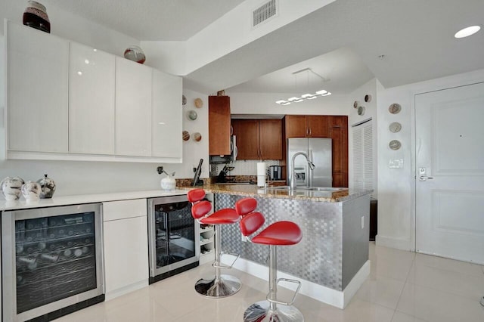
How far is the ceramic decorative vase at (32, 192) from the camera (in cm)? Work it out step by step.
Edge pixels: (31, 180), (31, 201)
True span: about 17.1 cm
Apparent span = 201 - 180 = 21 px
Focal length: about 230 px
Depth = focal length * true span / apparent span = 230 * 17.1 / 21 = 187.3 cm
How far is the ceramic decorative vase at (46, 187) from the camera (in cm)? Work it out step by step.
Edge pixels: (46, 174), (46, 198)
True span: about 22.4 cm
Apparent span = 198 - 174 = 24 px
Depth = focal length * true span / apparent span = 230 * 22.4 / 24 = 214.7 cm
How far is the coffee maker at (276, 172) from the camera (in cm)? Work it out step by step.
Edge pixels: (275, 165), (275, 180)
True span: about 34.9 cm
Apparent span = 180 - 165 = 15 px
Depth = focal length * true span / apparent span = 230 * 34.9 / 15 = 535.1 cm
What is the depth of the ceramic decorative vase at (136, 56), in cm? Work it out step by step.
Edge pixels: (124, 51), (146, 58)
True span: about 27.0 cm
Apparent span = sqrt((146 - 124)^2 + (58 - 51)^2) = 23 px
Depth = focal length * true span / apparent span = 230 * 27.0 / 23 = 270.0 cm
